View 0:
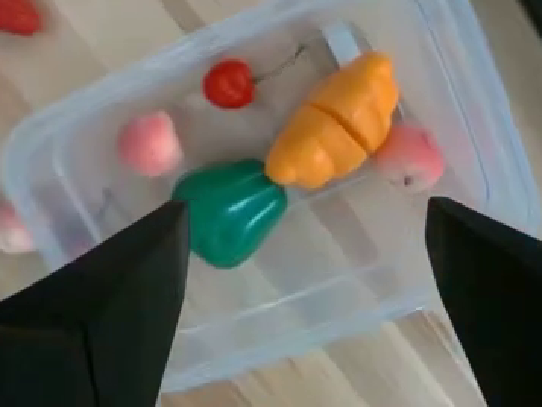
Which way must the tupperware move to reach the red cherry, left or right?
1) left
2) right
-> 1
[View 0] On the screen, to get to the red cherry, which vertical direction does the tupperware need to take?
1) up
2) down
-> 1
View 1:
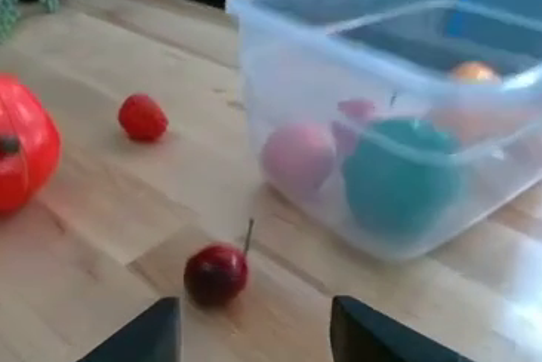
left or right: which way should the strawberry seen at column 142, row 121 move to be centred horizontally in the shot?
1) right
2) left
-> 1
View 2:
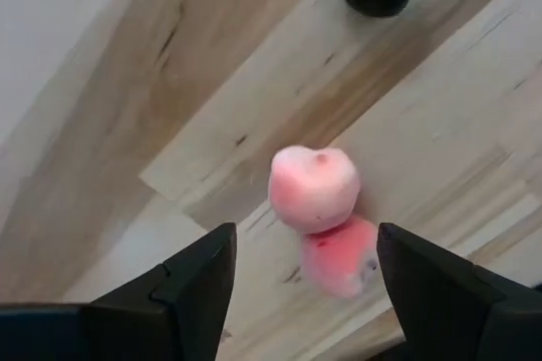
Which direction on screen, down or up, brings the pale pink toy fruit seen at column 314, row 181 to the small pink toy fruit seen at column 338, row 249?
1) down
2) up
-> 1
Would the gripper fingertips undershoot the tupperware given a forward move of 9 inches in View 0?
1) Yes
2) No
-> 2
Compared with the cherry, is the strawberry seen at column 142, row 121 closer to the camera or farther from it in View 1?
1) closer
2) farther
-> 2
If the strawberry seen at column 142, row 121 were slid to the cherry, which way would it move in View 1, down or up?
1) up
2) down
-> 2
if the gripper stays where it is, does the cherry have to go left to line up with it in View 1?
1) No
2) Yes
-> 1
